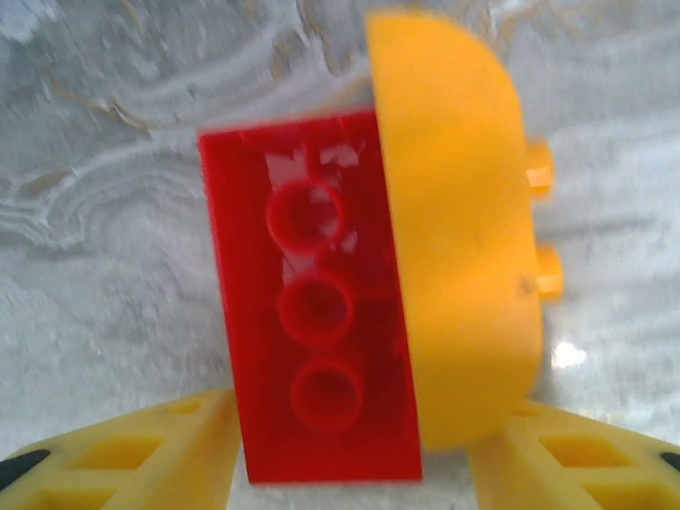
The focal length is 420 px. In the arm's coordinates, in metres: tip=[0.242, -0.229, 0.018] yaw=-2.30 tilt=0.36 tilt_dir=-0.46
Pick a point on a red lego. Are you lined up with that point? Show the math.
Red lego: pixel (313, 340)
Where the gripper would land: (351, 412)
Error right in the picture ≈ -0.004 m
Error up in the picture ≈ 0.021 m
Picture right, in the arm's axes = (cos(yaw), sin(yaw)) = (cos(-2.30), sin(-2.30)) = (-0.666, -0.746)
Picture up, in the arm's axes = (-sin(yaw), cos(yaw)) = (0.746, -0.666)
Move = error right × picture right + error up × picture up = -0.004 × (-0.666, -0.746) + 0.021 × (0.746, -0.666) = (0.018, -0.011) m
Goal = tip + move = (0.242, -0.229) + (0.018, -0.011) = (0.260, -0.240) m
Length of the move = √(0.018² + (-0.011)²) = 0.021 m
Lined up (within 0.02 m)? 0.021 ≥ 0.02, so no
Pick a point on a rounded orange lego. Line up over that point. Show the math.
Rounded orange lego: pixel (457, 234)
Where the gripper would land: (351, 412)
Error right in the picture ≈ 0.019 m
Error up in the picture ≈ 0.041 m
Picture right, in the arm's axes = (cos(yaw), sin(yaw)) = (cos(-2.30), sin(-2.30)) = (-0.666, -0.746)
Picture up, in the arm's axes = (-sin(yaw), cos(yaw)) = (0.746, -0.666)
Move = error right × picture right + error up × picture up = 0.019 × (-0.666, -0.746) + 0.041 × (0.746, -0.666) = (0.018, -0.041) m
Goal = tip + move = (0.242, -0.229) + (0.018, -0.041) = (0.260, -0.270) m
Length of the move = √(0.018² + (-0.041)²) = 0.045 m
Lined up before moving (within 0.02 m)? 0.045 ≥ 0.02, so no
